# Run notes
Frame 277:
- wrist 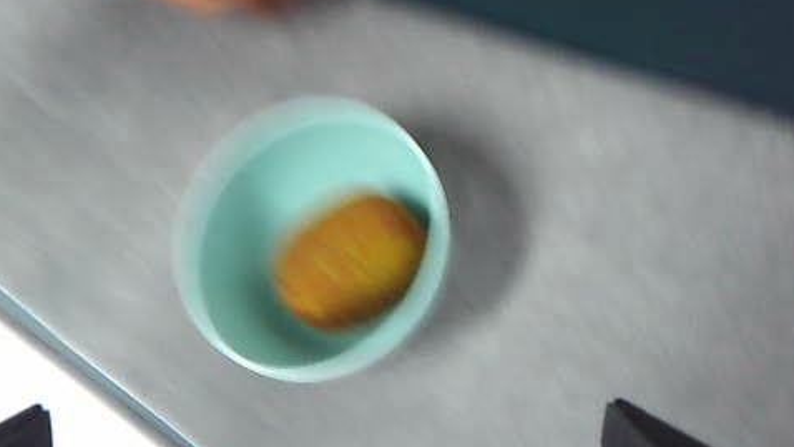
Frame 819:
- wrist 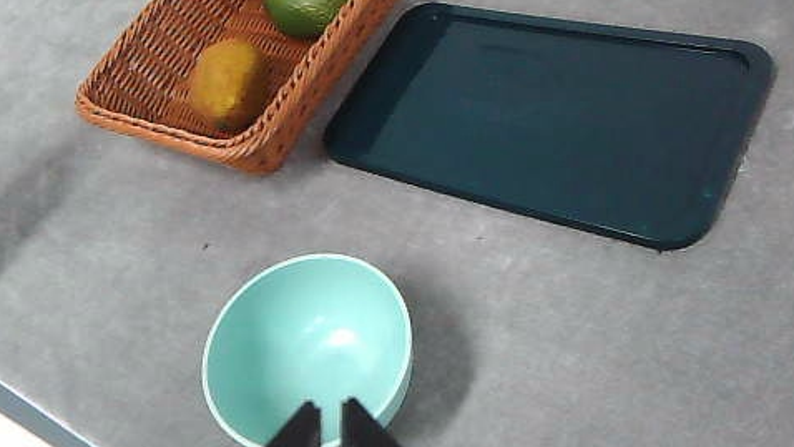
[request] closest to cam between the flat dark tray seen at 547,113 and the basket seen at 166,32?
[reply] the flat dark tray
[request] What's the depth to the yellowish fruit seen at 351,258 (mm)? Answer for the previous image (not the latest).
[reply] approx. 311 mm
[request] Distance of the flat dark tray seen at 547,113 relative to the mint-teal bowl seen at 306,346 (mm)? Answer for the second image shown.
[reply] approx. 224 mm
